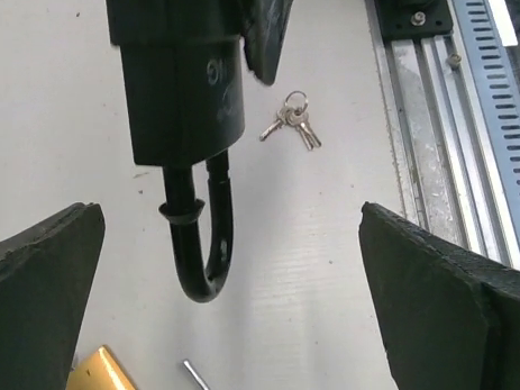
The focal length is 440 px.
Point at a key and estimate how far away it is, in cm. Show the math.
Position in the image: (297, 119)
Opposite edges: (294, 110), (311, 149)
Size in pixels = √((311 − 294)² + (149 − 110)²) = 43 px
Real size ≈ 4.1 cm
Distance from the camera = focal length × real size / size in pixels = 440 × 4.1 / 43 = 42.0 cm
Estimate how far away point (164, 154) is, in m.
0.112
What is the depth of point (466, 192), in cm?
38.6
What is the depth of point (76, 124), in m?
0.436
